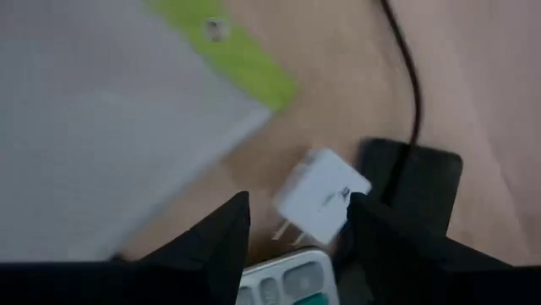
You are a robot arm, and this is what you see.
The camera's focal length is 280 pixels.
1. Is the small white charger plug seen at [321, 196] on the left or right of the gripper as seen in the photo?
Looks like right.
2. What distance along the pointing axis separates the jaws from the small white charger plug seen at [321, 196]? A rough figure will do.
Something like 37 mm.
